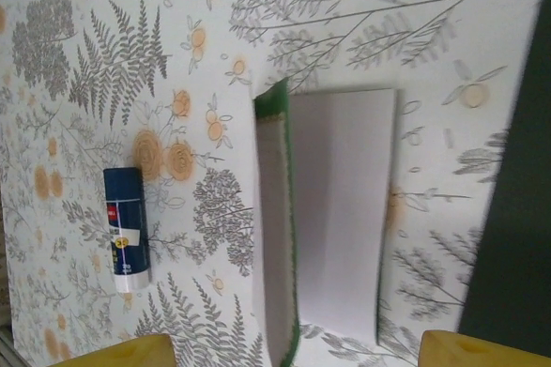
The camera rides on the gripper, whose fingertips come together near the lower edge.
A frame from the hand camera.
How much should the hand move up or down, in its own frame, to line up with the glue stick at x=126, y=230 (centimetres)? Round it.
down by 6 cm
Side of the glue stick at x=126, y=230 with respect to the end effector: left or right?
left
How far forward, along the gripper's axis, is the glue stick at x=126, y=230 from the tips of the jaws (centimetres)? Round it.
roughly 18 cm
